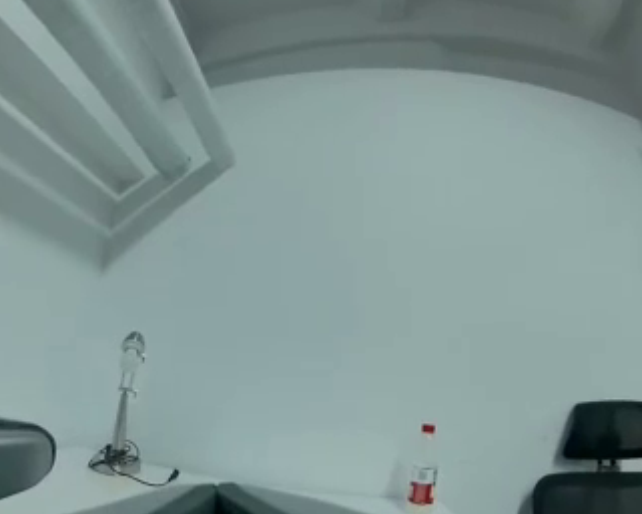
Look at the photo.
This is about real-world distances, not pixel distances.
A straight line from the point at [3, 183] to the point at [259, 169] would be 89 cm long.
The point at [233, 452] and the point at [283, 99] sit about 140 cm from each other.
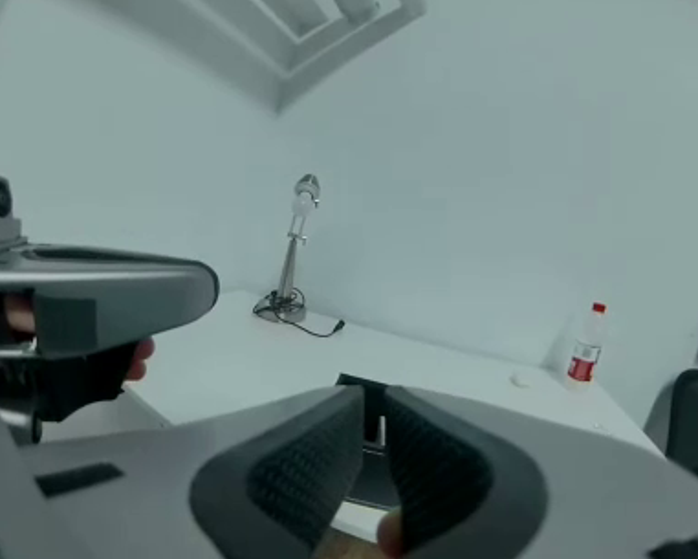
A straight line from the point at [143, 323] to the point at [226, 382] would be 42 cm long.
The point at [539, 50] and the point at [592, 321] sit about 84 cm from each other.
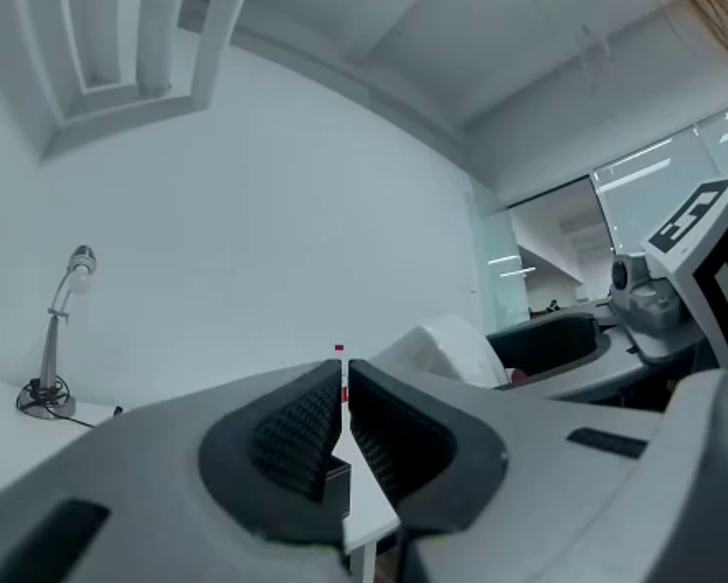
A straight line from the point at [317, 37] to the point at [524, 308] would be 302 cm long.
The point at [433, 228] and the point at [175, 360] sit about 152 cm from each other.
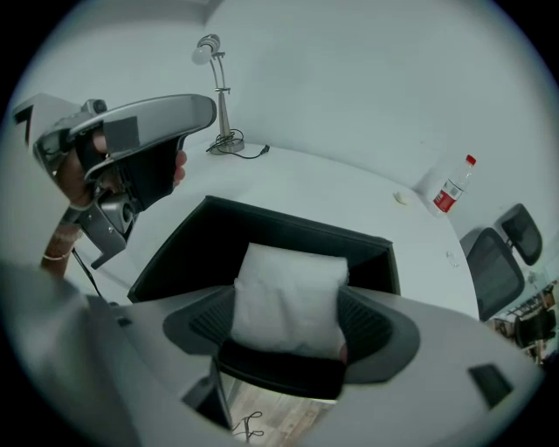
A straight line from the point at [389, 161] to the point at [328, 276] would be 53 cm long.
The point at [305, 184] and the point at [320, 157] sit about 23 cm from each other.
